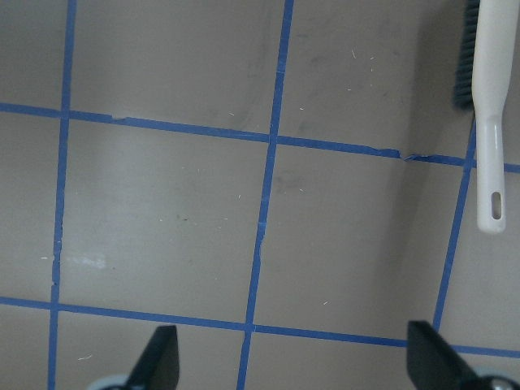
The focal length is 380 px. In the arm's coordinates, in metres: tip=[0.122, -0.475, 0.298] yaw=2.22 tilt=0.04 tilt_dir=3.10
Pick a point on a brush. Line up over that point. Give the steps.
Brush: at (483, 80)
Spot straight below the gripper: (267, 225)
Gap right in the image ≈ 0.221 m
Gap up in the image ≈ 0.155 m
Image right, in the arm's axes = (cos(yaw), sin(yaw)) = (cos(2.22), sin(2.22)) = (-0.605, 0.797)
Image up, in the arm's axes = (-sin(yaw), cos(yaw)) = (-0.797, -0.605)
Move = gap right * image right + gap up * image up = 0.221 * (-0.605, 0.797) + 0.155 * (-0.797, -0.605) = (-0.257, 0.082) m
New position = tip + move = (0.122, -0.475) + (-0.257, 0.082) = (-0.135, -0.393) m
Distance to move = sqrt((-0.257)^2 + 0.082^2) = 0.270 m
Lined up before moving (within 0.02 m)? 0.270 >= 0.02, so no
